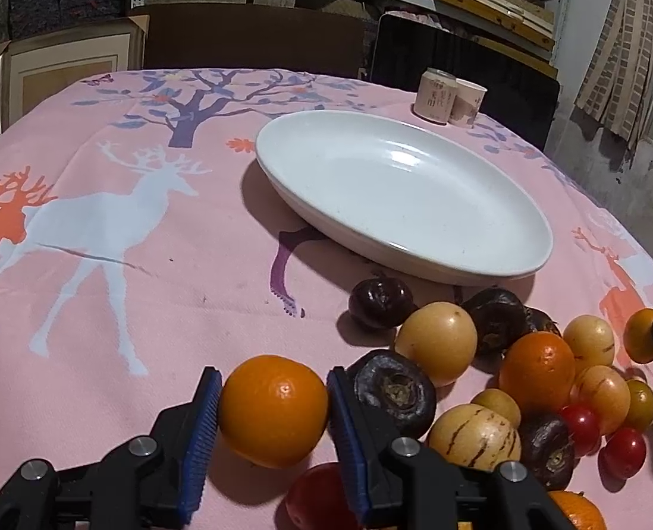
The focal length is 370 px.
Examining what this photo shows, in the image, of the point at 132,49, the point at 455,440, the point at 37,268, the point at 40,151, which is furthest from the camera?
the point at 132,49

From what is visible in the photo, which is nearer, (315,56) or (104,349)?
(104,349)

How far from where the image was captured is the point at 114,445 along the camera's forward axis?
108 millimetres

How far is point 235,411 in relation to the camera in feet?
0.311

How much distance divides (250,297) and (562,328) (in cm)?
22.4

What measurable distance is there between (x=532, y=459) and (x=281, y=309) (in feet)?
0.472

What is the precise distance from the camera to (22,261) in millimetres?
165

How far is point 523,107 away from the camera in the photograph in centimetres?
146.6

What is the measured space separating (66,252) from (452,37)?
60.91 inches

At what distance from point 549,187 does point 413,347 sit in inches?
17.39

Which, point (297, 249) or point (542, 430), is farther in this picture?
point (297, 249)

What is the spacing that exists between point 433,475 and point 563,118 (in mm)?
2034

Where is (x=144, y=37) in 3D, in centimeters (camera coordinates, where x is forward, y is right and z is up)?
(102.5, -62.0, 85.1)

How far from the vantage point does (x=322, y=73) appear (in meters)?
1.303

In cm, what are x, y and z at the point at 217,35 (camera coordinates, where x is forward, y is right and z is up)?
(112.7, -36.9, 86.7)

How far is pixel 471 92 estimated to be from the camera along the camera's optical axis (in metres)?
0.567

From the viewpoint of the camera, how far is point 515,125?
4.968 feet

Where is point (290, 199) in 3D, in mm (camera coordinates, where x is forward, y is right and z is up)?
(223, -22, 40)

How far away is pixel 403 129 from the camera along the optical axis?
0.386 meters

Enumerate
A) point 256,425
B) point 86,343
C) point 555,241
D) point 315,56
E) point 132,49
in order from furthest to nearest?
point 315,56
point 132,49
point 555,241
point 86,343
point 256,425

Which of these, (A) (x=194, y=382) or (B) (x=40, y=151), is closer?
(A) (x=194, y=382)

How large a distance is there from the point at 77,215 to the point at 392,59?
53.67 inches

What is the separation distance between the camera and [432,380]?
0.157m
